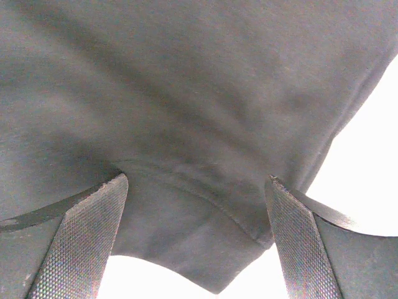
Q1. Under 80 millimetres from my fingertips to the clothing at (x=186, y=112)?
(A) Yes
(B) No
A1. A

